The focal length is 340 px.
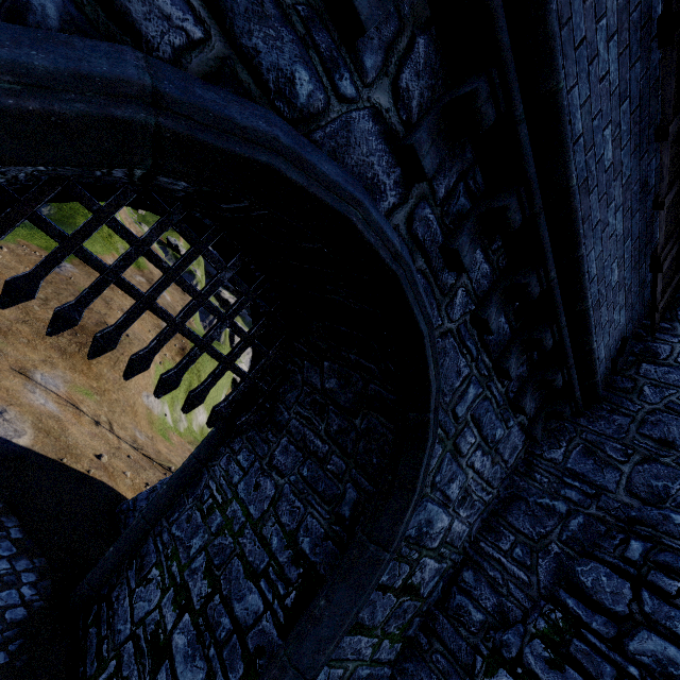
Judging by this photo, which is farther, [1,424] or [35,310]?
[35,310]

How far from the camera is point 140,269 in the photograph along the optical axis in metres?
34.4

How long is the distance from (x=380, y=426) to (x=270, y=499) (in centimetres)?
235

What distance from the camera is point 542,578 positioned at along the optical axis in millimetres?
4914

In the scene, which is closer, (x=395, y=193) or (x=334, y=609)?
(x=395, y=193)

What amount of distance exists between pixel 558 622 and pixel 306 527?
11.2 ft

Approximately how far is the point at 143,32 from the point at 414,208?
2061 mm

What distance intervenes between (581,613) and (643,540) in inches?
50.6

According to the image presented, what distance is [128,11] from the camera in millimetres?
1555

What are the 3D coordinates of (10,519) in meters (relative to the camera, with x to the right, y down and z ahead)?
(-6.52, 3.54, 6.72)

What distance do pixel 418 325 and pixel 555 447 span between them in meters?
4.57

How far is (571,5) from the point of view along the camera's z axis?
2.62 m

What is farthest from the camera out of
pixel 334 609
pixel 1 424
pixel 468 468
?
pixel 1 424

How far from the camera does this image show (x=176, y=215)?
14.6 ft

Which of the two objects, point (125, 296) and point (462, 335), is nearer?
point (462, 335)

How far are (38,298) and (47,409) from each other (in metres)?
9.55

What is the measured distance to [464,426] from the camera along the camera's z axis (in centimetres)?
444

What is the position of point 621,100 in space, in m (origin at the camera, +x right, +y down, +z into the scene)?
(2.89, -2.47, 3.50)

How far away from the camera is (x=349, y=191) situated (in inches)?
86.8

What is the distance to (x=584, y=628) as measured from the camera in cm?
415

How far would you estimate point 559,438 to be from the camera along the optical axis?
588 centimetres

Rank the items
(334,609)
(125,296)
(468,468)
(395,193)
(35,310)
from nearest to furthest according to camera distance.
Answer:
1. (395,193)
2. (334,609)
3. (468,468)
4. (35,310)
5. (125,296)

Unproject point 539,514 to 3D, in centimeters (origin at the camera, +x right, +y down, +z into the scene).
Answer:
(315, 277, 538)
